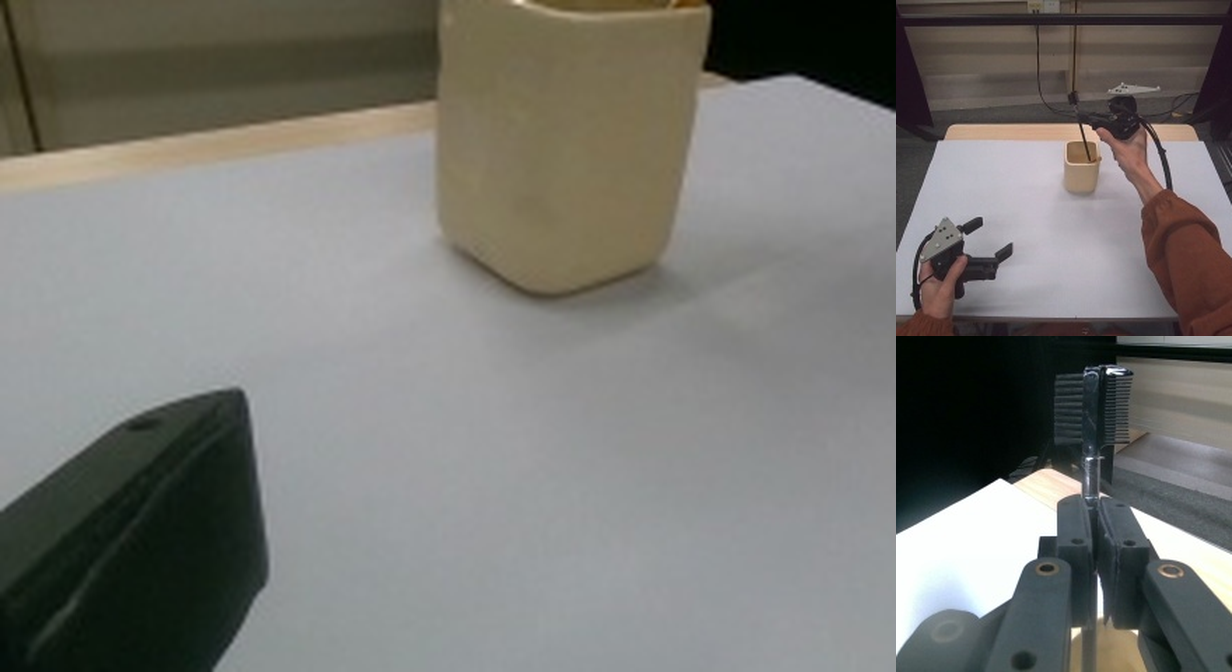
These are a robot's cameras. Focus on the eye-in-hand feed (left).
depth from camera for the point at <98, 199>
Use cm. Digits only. 41.0
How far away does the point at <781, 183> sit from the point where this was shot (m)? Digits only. 0.472
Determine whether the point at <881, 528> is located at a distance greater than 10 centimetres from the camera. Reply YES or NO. YES
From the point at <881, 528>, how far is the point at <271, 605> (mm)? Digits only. 172
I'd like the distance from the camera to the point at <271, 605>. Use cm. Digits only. 21.8
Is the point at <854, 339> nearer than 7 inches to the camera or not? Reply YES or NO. NO
